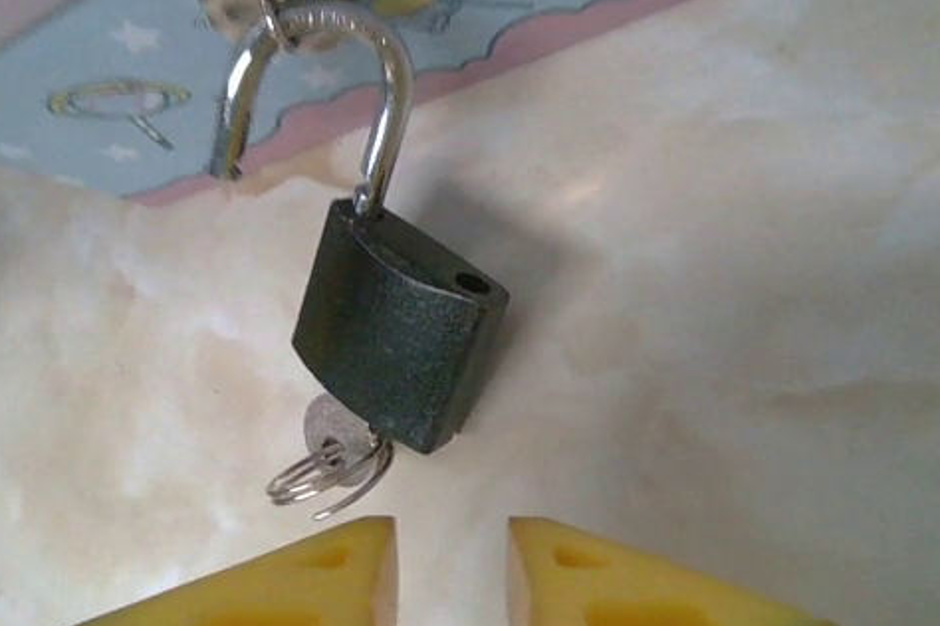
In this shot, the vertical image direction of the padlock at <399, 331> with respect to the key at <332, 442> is up.
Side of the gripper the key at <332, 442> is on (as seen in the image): left
